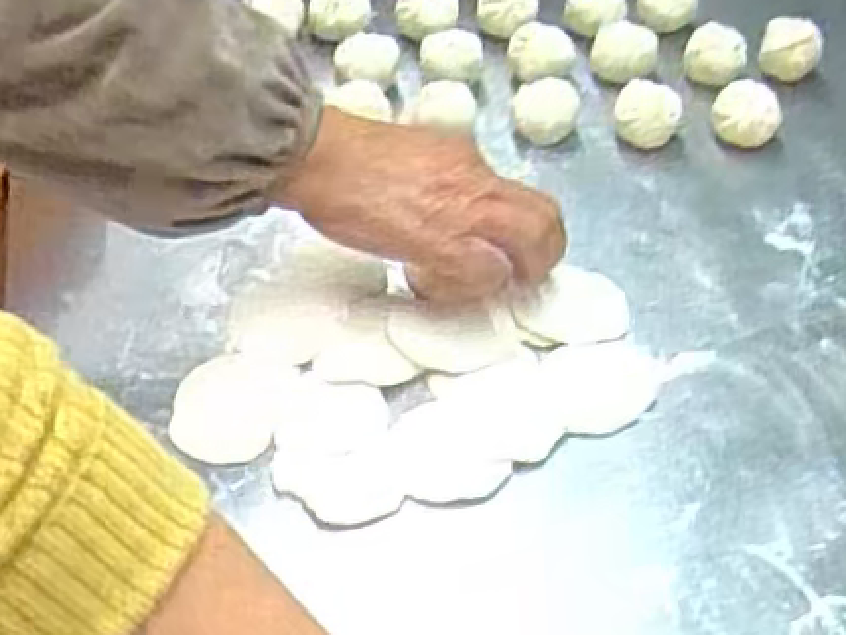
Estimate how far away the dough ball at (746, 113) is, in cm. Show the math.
Opposite edges: (710, 114), (782, 114)
Real size ≈ 4.4 cm
Size in pixels = 782 - 710 = 72 px
Focal length ≈ 1100 px
Distance = focal length * real size / size in pixels = 1100 * 4.4 / 72 = 67.2 cm
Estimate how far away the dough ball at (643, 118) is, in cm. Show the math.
Opposite edges: (647, 79), (647, 150)
Real size ≈ 4.3 cm
Size in pixels = 150 - 79 = 71 px
Distance = focal length * real size / size in pixels = 1100 * 4.3 / 71 = 66.6 cm
